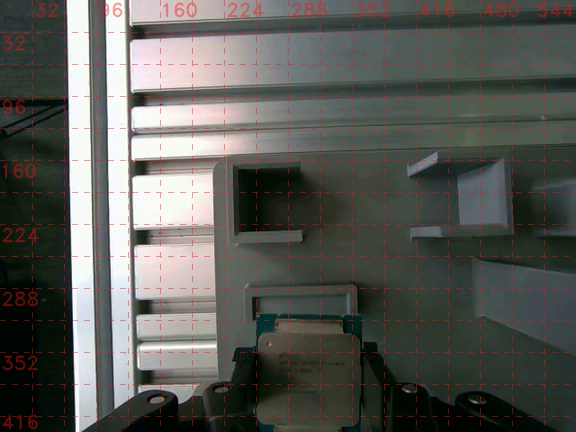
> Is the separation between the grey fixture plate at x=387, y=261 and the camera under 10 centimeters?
no
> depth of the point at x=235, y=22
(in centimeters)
20.7 centimeters
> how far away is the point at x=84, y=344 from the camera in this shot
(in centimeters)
20.3 centimeters
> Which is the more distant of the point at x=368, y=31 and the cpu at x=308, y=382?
the point at x=368, y=31
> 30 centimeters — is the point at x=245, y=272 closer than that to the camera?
yes
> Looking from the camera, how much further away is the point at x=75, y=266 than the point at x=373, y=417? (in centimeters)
8.0 centimeters
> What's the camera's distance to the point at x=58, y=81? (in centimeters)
109.1 centimeters
